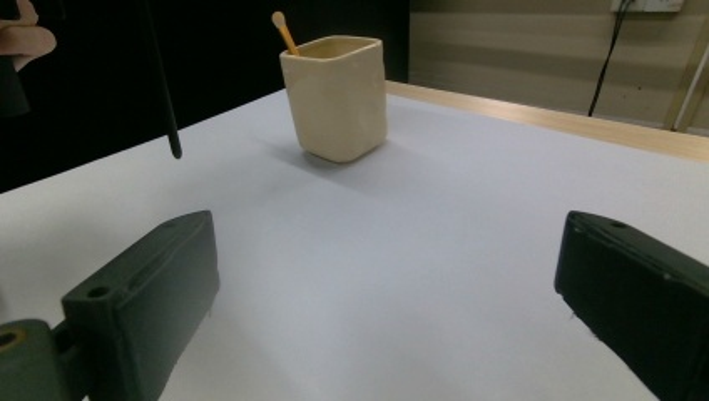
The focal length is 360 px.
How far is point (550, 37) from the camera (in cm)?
126.9
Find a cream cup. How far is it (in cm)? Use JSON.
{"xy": [340, 94], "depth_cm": 33.7}
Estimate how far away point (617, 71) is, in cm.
119.7
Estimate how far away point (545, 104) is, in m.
1.393
